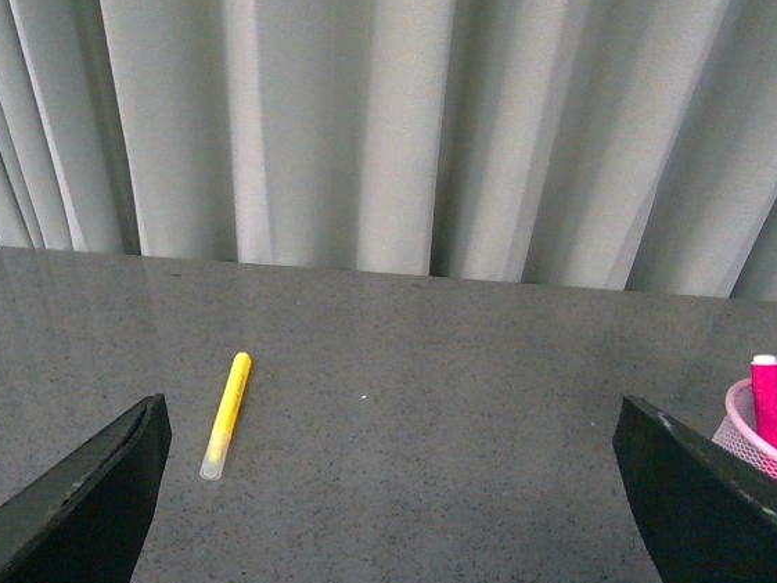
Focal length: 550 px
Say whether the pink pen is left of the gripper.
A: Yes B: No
B: No

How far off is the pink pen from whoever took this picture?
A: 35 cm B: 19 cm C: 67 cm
A: 35 cm

